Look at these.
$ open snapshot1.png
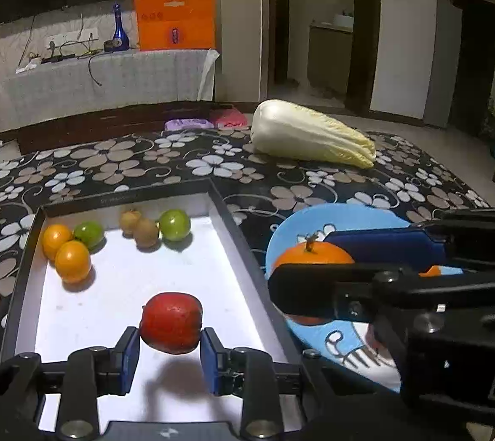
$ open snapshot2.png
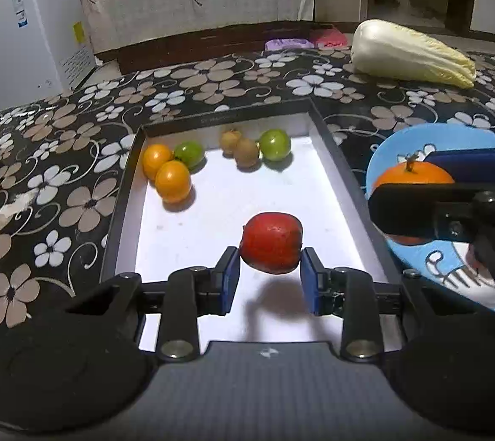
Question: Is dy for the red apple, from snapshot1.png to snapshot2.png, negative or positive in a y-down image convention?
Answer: Negative.

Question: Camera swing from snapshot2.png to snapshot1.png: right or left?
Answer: Right.

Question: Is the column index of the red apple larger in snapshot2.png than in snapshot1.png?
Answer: Yes.

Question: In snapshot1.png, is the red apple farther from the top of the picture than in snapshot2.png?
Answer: Yes.

